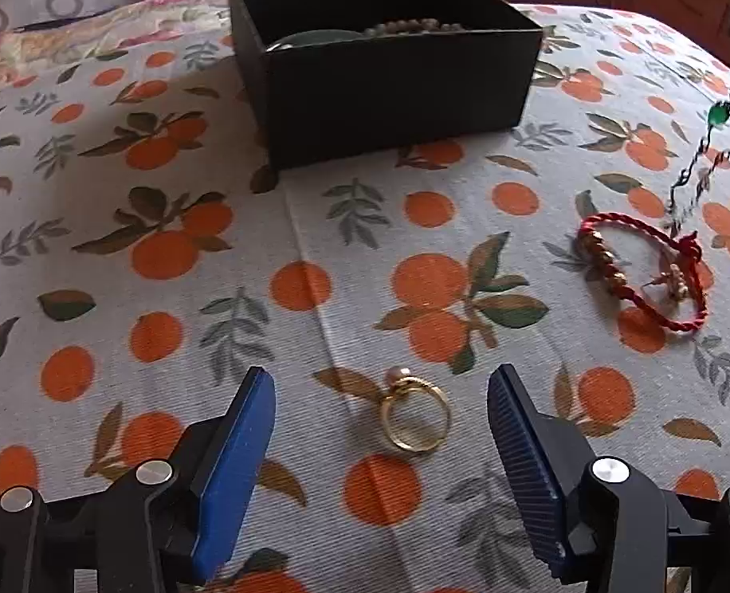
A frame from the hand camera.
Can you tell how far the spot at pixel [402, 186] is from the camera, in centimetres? roughly 19.9cm
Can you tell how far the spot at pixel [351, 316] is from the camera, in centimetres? roughly 16.1cm
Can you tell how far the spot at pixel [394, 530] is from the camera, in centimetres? roughly 12.1cm
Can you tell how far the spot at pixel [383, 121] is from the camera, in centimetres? roughly 19.9cm
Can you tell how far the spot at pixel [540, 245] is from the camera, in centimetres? roughly 18.3cm
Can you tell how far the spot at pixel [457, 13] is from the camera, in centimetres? roughly 24.0cm
